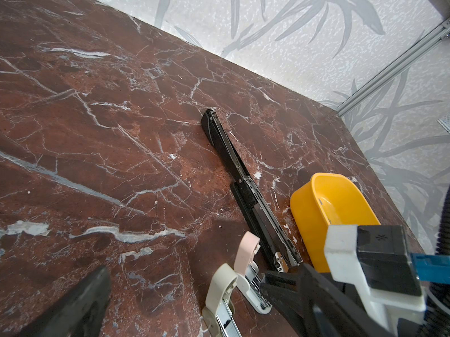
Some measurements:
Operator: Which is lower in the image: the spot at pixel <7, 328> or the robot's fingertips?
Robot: the spot at pixel <7, 328>
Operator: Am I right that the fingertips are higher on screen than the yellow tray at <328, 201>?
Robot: no
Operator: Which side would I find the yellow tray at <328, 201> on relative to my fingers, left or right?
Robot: right
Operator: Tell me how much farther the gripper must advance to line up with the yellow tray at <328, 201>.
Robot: 28.0 centimeters
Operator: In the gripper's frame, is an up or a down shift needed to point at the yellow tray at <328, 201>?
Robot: down
